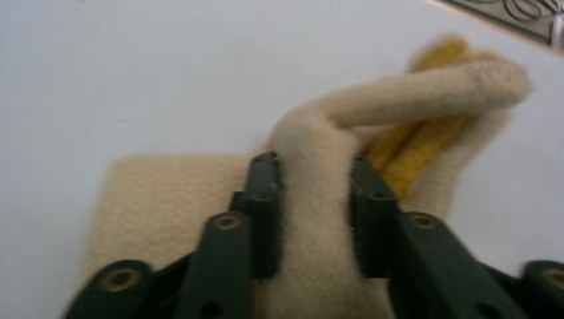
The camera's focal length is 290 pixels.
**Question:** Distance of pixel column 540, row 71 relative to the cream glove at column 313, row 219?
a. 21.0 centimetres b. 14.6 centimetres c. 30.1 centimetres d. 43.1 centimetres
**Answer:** a

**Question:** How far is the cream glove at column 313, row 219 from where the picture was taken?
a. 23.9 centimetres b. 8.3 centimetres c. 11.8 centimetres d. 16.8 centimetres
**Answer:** b

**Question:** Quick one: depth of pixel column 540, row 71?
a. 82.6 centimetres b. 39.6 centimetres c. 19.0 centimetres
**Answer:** c

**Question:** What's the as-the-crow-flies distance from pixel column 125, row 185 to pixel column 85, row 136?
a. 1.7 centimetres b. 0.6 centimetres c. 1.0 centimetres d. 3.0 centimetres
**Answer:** d

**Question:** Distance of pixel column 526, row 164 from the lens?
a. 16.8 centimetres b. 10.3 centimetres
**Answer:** a

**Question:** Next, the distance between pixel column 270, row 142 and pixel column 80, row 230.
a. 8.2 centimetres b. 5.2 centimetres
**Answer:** a

